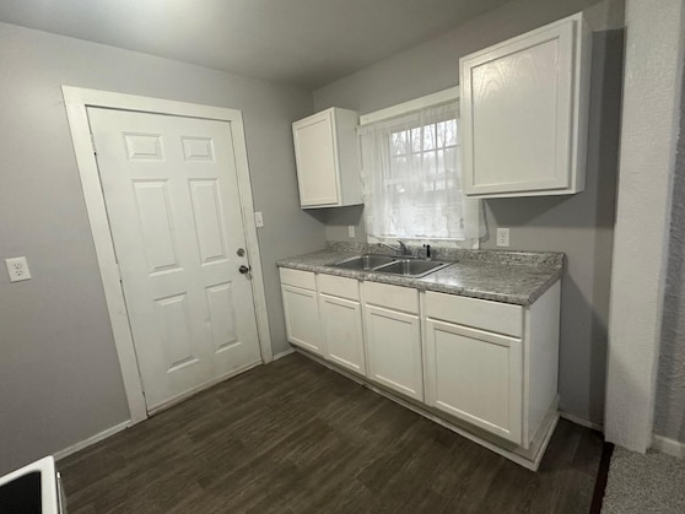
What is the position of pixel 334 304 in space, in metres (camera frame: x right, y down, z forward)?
(-0.06, 0.35, 2.35)

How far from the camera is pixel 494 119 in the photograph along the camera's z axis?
1638mm

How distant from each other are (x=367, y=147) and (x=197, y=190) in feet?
4.38

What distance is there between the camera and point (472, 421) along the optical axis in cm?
172

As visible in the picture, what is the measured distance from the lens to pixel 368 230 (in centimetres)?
268

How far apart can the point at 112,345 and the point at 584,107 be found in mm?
2927

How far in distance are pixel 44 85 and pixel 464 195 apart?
8.00ft

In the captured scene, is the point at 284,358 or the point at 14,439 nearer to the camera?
the point at 14,439

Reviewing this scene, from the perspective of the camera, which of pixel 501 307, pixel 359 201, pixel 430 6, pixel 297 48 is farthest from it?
pixel 359 201

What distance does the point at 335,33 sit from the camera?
1.96 metres

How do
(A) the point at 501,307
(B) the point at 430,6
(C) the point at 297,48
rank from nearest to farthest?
1. (A) the point at 501,307
2. (B) the point at 430,6
3. (C) the point at 297,48

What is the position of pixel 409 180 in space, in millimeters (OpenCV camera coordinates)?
(477, -550, 2327)

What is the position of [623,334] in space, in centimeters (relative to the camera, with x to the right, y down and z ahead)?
(133, 37, 158)

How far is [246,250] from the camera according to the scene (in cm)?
262

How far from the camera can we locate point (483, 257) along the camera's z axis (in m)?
2.08

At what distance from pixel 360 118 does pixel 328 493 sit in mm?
2473

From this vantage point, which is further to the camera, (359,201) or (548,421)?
(359,201)

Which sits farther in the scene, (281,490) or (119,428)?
(119,428)

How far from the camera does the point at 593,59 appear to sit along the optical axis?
5.19 feet

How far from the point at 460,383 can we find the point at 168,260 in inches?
79.1

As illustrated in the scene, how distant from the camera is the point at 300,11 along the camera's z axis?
170 cm

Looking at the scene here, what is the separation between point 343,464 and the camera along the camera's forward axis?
1.69m

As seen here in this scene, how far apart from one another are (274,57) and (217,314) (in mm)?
1936
